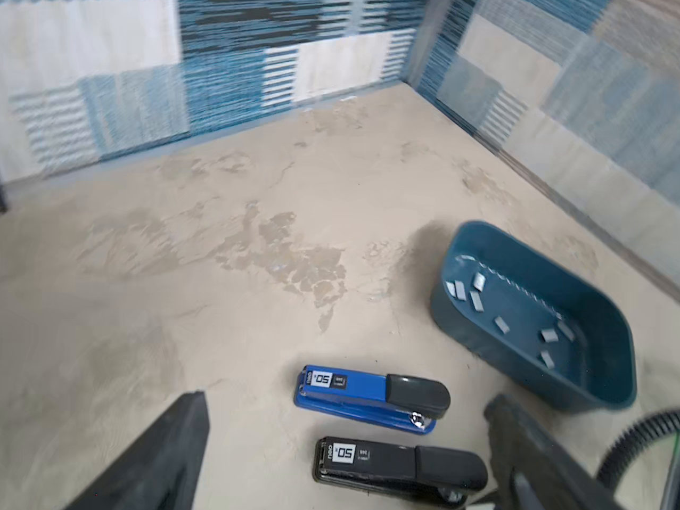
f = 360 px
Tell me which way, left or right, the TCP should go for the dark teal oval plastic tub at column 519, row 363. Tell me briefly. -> Should be right.
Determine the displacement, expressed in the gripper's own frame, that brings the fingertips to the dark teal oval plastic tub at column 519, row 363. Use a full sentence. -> It's 20.0 centimetres right, 24.1 centimetres down and 22.4 centimetres forward in the gripper's frame.
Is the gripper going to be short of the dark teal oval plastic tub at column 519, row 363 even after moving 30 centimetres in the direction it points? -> No.
